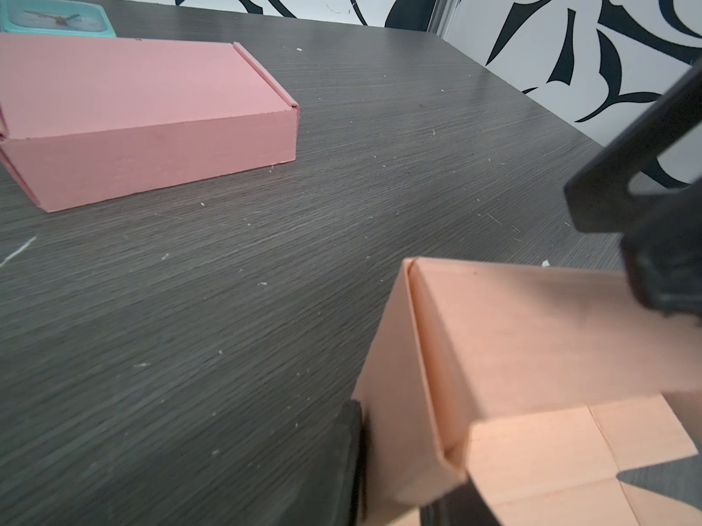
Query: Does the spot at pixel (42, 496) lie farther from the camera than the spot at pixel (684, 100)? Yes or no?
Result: yes
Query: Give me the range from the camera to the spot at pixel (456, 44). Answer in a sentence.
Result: The spot at pixel (456, 44) is at a depth of 0.648 meters.
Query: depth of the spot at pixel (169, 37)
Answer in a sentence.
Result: Along the camera's viewing axis, the spot at pixel (169, 37) is 0.330 meters out.
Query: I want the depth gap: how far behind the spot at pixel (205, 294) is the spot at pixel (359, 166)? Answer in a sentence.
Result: The camera's distance to the spot at pixel (359, 166) is greater than its distance to the spot at pixel (205, 294) by 0.095 meters.
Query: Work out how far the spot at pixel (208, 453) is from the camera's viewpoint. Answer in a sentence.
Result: From where the picture was taken, the spot at pixel (208, 453) is about 0.128 meters away.
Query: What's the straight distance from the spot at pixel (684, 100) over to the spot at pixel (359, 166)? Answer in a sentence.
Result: A string stretched from the spot at pixel (684, 100) to the spot at pixel (359, 166) would measure 0.219 meters.
